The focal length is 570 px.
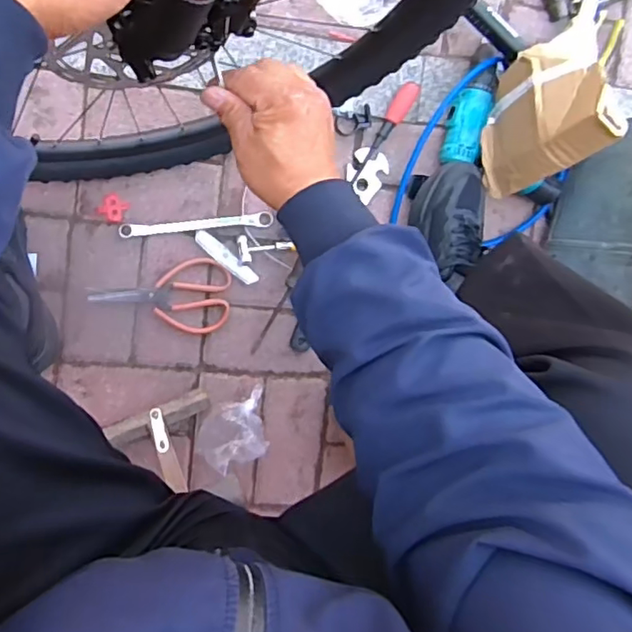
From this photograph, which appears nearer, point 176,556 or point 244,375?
point 176,556

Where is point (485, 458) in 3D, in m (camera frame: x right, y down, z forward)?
(0.091, 0.077, 0.351)

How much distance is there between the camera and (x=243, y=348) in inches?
33.42

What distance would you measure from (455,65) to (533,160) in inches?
8.14

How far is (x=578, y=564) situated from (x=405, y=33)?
0.506 meters

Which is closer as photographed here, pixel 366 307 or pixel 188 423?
pixel 366 307

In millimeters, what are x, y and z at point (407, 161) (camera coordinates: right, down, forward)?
(130, -233, 860)

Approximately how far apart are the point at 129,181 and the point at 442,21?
17.27 inches

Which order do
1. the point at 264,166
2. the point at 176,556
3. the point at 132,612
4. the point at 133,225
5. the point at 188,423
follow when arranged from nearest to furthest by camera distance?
1. the point at 132,612
2. the point at 176,556
3. the point at 264,166
4. the point at 133,225
5. the point at 188,423

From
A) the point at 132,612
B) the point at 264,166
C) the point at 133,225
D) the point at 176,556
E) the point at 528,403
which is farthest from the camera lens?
the point at 133,225

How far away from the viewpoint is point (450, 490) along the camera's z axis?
35.4 cm

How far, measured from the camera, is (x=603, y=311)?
516mm

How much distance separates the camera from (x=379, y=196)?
867 mm

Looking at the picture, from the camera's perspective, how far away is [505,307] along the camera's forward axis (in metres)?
0.588

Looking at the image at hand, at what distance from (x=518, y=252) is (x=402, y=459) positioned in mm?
353

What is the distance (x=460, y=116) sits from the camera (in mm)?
855

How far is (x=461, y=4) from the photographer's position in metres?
0.553

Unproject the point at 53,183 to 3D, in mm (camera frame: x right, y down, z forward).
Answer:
(-352, -178, 707)

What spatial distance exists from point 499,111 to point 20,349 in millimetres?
720

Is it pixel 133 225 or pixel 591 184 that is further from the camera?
pixel 591 184

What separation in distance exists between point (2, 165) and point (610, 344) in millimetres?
432

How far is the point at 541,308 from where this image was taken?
0.554m

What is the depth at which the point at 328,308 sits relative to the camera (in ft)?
1.332
